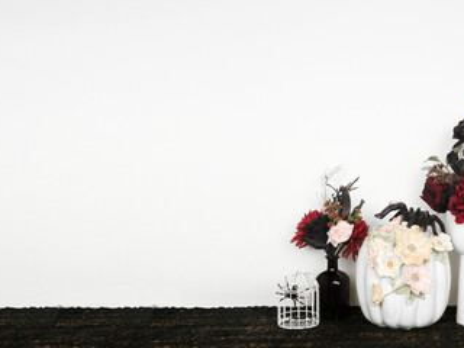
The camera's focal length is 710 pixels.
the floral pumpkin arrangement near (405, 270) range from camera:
1283 millimetres
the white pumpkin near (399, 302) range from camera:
1288 millimetres
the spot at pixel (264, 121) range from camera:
1507 millimetres
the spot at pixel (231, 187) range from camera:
1513 millimetres
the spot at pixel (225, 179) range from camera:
1513 millimetres
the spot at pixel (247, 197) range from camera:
1511 millimetres
